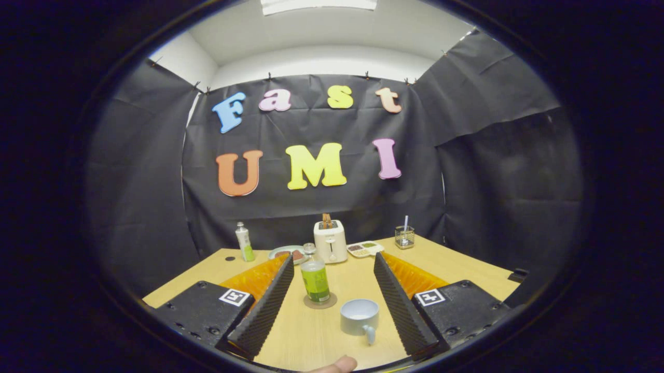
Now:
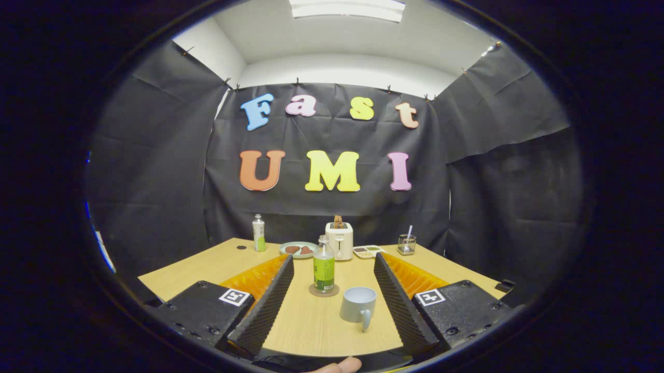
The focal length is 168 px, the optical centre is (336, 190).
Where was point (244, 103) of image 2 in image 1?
[215, 105]
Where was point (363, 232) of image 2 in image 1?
[356, 227]
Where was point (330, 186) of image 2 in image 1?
[314, 182]
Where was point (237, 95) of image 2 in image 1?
[208, 98]
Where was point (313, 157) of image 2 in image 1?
[293, 153]
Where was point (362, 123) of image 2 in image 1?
[342, 112]
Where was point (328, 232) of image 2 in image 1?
[316, 234]
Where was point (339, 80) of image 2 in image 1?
[314, 70]
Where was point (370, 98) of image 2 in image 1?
[348, 85]
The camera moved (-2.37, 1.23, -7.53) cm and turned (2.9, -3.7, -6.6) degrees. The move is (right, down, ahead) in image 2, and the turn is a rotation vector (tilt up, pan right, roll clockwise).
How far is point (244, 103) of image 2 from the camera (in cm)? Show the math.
In image 1: (215, 105)
Lens distortion: too large to triangulate
Depth by eye ≈ 102.2 cm
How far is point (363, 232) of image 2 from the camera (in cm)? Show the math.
In image 1: (356, 227)
Lens distortion: too large to triangulate
Depth by eye ≈ 101.0 cm
